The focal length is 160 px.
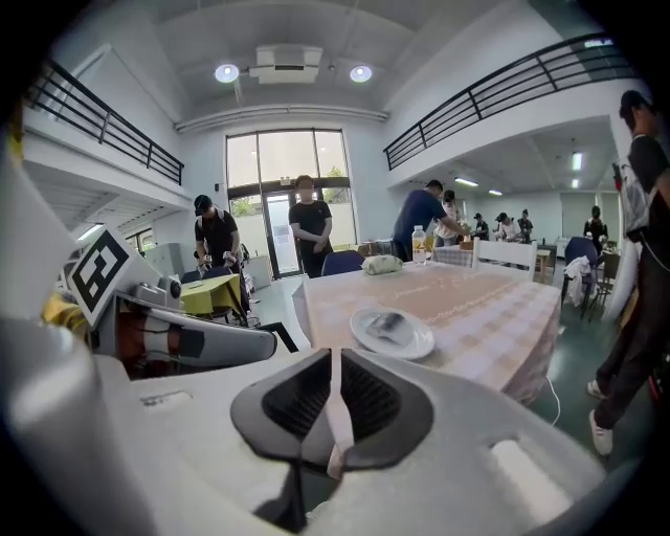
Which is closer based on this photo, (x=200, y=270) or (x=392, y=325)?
(x=392, y=325)

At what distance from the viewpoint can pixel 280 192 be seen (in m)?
3.83

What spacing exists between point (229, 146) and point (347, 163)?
3354mm

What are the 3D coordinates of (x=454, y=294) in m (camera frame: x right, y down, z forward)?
(0.324, 0.074, 0.369)

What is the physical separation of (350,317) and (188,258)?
4.75 m

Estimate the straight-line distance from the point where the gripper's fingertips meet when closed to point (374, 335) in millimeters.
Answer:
173

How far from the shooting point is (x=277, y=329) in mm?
601

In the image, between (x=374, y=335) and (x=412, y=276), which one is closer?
(x=374, y=335)

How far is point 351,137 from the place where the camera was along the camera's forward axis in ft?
12.55

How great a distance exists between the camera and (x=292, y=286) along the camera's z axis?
3.46 meters

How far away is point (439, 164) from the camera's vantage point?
2.80m

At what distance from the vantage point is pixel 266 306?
8.217 feet

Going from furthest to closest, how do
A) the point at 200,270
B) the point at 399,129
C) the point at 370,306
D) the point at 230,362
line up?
the point at 399,129
the point at 200,270
the point at 370,306
the point at 230,362

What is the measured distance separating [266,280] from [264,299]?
3.065 feet

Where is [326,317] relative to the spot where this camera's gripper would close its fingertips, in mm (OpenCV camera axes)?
(-16, 63, 249)

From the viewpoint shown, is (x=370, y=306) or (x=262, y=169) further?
(x=262, y=169)

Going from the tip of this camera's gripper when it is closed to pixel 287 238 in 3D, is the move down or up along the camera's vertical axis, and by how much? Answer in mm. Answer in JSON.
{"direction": "up", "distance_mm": 839}

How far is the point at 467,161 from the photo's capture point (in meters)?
2.53

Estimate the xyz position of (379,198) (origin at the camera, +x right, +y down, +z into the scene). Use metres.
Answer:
(1.272, -2.026, 4.320)

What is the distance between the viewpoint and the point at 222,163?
312.7 centimetres

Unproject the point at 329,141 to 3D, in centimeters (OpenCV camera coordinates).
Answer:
(-19.3, -363.1, 385.8)

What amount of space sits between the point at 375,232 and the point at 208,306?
423.8cm

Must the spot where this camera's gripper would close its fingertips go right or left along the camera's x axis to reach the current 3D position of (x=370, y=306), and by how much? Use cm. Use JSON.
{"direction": "right", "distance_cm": 9.2}

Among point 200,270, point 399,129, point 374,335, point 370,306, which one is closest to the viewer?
point 374,335

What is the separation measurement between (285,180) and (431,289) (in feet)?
14.59

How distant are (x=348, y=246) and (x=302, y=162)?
2662mm

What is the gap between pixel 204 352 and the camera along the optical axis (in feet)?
0.28
